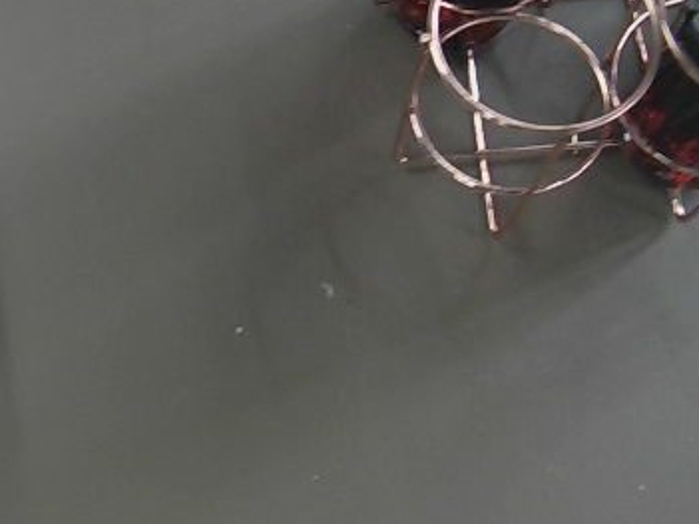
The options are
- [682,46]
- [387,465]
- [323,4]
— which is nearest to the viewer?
[682,46]

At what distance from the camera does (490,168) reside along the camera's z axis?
466 millimetres

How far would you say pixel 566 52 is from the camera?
0.49 metres

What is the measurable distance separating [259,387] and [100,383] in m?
0.07

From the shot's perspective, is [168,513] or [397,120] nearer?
[168,513]

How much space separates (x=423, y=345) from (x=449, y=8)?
15.4 centimetres

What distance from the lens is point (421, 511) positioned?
41.4 cm

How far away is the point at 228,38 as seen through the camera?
18.82 inches

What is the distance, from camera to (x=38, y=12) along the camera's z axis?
47.6cm

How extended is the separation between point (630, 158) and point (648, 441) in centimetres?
13.5

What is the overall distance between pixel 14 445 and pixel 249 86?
0.689 ft

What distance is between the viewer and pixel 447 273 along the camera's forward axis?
0.45 meters

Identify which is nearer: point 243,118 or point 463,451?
point 463,451

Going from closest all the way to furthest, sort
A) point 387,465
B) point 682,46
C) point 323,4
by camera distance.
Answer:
1. point 682,46
2. point 387,465
3. point 323,4

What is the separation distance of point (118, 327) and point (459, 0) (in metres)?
0.22

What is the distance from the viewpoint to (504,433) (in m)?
0.43

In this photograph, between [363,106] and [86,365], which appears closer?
[86,365]

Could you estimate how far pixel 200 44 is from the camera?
1.562 feet

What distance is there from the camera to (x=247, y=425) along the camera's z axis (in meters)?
0.42

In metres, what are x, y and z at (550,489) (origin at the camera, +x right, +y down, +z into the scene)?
(0.089, 0.101, 0.420)

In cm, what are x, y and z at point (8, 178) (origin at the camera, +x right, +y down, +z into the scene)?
(-16.9, -4.2, 44.8)

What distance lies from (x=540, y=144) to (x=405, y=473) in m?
0.18

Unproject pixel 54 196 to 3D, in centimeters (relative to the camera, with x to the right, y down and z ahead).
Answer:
(-14.6, -3.3, 44.7)
